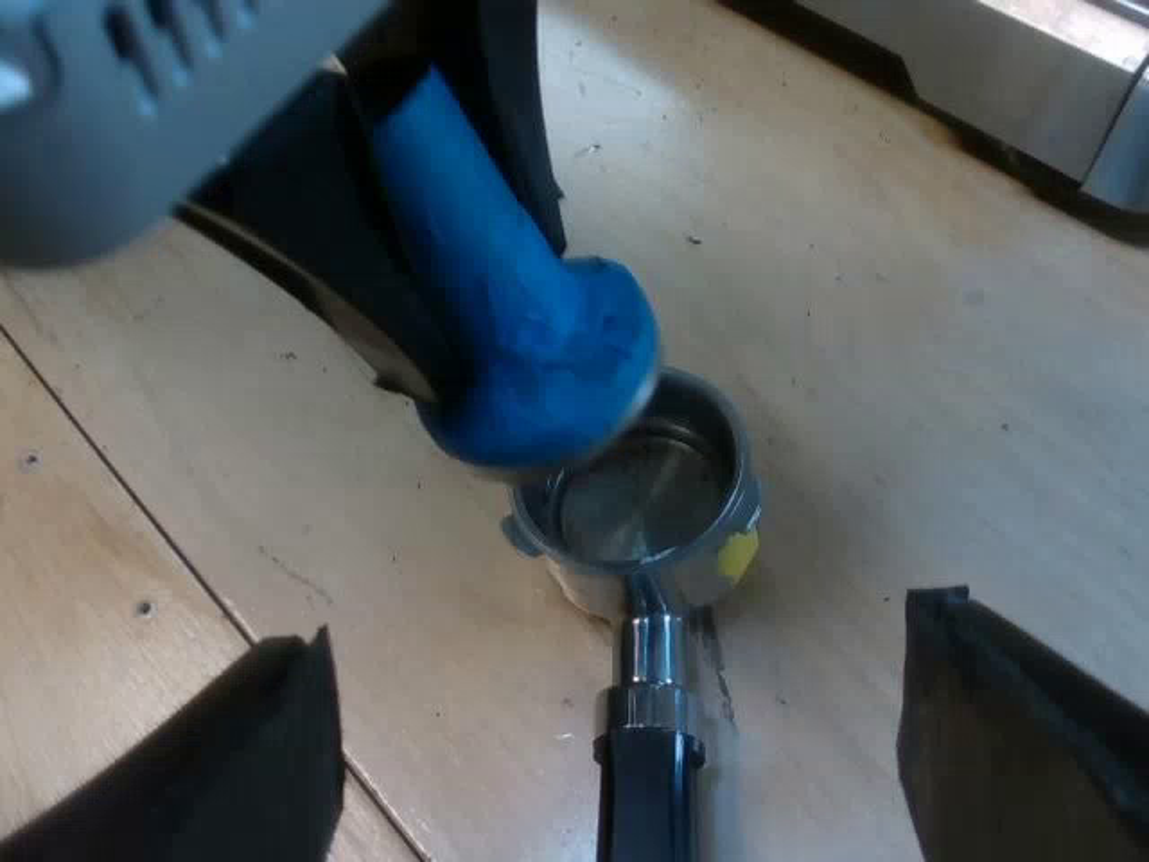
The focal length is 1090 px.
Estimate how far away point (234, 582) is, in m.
0.306
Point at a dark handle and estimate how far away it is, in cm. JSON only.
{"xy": [649, 764], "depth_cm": 24.0}
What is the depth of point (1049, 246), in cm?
31.7
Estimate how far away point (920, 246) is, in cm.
32.4
